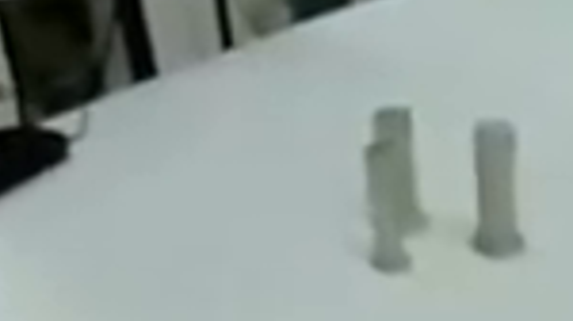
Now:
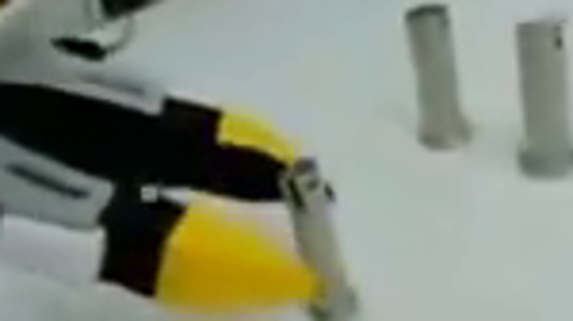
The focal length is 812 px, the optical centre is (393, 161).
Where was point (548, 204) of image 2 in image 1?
[495, 281]
